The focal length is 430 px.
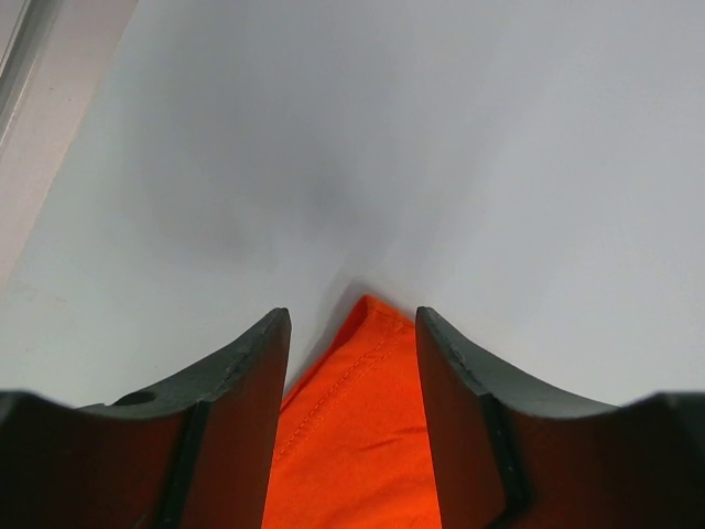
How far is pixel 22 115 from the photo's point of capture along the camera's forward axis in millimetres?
153

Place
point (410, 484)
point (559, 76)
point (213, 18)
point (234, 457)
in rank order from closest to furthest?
point (234, 457), point (213, 18), point (559, 76), point (410, 484)

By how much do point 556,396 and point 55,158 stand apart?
17.8 centimetres

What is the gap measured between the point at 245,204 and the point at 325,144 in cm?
3.7

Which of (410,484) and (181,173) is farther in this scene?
(410,484)

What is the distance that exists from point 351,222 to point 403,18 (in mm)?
74

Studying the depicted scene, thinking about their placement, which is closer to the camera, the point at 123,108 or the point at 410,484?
the point at 123,108

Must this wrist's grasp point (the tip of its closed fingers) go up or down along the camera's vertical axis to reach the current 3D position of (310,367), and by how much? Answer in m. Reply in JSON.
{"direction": "down", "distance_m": 0.027}

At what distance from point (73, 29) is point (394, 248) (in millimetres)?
138

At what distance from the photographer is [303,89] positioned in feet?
0.499

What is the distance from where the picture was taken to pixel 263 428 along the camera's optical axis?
0.358 feet

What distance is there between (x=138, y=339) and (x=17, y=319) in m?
0.044

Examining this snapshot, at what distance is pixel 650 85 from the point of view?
16.8 cm

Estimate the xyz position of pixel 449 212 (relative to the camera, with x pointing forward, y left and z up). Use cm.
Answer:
(17.3, -3.9, 2.1)

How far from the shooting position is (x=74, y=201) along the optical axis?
0.502 ft

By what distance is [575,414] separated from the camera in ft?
0.198

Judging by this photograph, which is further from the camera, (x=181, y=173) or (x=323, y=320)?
(x=323, y=320)

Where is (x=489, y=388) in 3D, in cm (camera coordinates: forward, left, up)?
(8.0, -2.6, -2.3)

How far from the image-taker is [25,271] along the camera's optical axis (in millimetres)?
158

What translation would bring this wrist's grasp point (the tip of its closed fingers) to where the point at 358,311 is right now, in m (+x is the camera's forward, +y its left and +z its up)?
(0.029, -0.004, -0.002)

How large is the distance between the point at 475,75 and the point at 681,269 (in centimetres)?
13.6

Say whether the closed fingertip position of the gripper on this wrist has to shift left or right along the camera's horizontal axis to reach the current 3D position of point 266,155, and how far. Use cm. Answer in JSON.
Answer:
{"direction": "left", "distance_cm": 3.0}

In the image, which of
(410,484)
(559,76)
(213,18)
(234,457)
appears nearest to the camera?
(234,457)

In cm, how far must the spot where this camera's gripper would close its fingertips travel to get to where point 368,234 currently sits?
3.7

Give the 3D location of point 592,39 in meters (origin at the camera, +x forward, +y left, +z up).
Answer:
(0.159, -0.090, 0.084)

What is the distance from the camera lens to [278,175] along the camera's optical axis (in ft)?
0.523

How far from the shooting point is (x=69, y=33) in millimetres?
148
